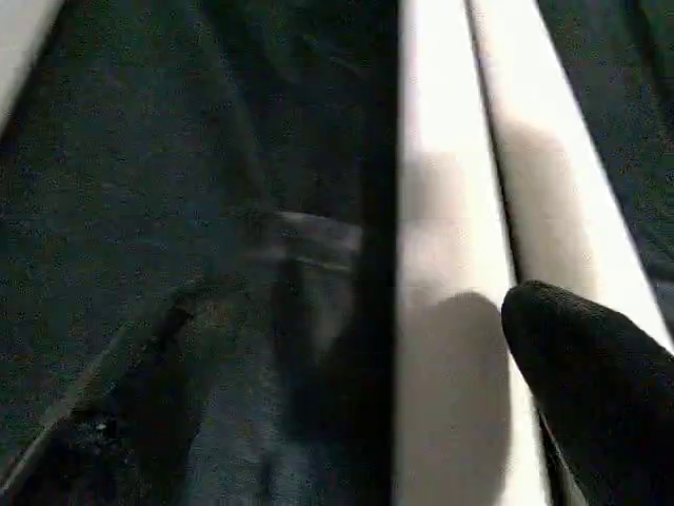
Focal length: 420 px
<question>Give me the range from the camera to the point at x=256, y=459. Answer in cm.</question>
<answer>12.7 centimeters</answer>
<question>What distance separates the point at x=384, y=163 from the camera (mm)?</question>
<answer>175 millimeters</answer>
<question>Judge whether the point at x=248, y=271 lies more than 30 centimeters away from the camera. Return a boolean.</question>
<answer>False</answer>
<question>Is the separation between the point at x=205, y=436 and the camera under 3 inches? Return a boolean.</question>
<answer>False</answer>
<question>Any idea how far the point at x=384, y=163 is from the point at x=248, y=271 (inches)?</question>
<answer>2.9 inches</answer>
